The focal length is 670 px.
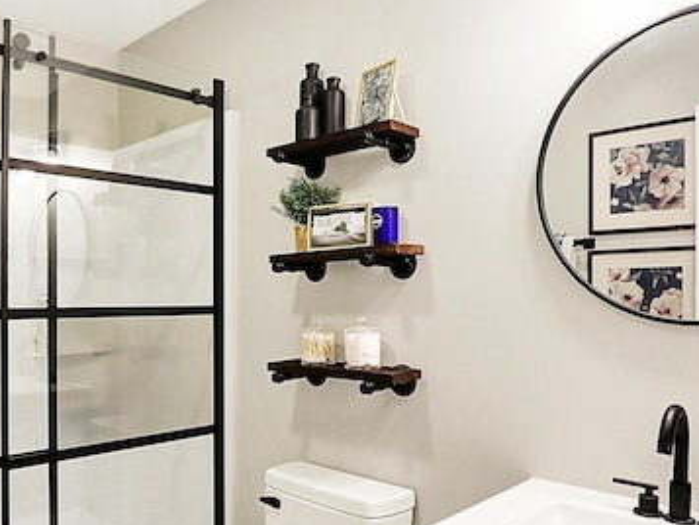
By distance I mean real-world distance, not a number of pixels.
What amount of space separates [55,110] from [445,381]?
1.38m

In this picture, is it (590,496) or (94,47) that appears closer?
(590,496)

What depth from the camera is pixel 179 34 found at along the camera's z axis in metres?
2.68

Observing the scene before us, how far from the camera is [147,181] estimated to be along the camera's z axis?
222 cm

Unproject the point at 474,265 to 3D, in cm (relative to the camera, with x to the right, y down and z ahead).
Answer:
(31, 1, 177)

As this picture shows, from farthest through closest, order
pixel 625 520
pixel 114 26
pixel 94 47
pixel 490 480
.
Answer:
1. pixel 114 26
2. pixel 94 47
3. pixel 490 480
4. pixel 625 520

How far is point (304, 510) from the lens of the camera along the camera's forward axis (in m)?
1.84

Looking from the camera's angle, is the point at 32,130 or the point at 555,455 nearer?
the point at 555,455

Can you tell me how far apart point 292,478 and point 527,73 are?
1.23m

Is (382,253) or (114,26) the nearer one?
(382,253)

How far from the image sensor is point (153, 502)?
2.18m

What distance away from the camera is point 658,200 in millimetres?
1499

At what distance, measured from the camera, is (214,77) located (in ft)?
8.22

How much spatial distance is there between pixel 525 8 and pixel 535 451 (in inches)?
41.4

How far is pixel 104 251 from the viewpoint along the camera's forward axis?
2.07m

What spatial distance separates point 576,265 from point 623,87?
1.26 ft

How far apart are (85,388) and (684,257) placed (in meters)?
1.64

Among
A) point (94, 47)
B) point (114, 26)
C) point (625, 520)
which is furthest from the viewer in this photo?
point (114, 26)

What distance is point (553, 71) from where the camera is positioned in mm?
1678

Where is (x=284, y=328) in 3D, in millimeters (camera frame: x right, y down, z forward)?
(-220, 222, 2227)

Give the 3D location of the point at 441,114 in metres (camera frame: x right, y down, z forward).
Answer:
(0.23, -0.38, 1.86)

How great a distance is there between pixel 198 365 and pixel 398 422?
812 mm

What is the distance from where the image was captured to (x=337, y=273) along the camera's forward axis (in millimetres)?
2068
